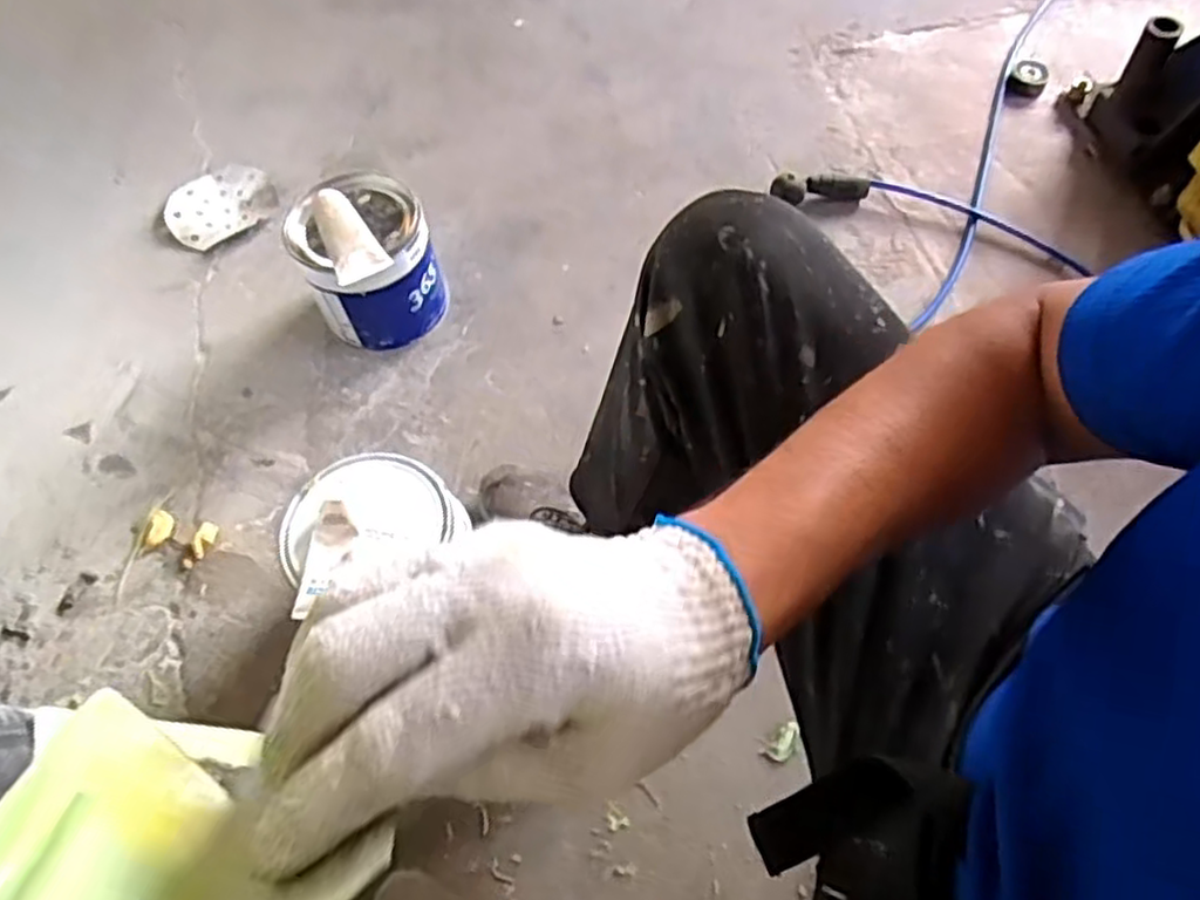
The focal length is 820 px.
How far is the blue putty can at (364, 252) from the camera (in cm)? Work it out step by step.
Edges: (326, 179), (414, 344)
True size: about 22.2 cm
Size in the image = sqrt((414 - 326)^2 + (344 - 179)^2) = 187 px
Depth = focal length * true size / size in the image = 820 * 22.2 / 187 = 97.3 cm
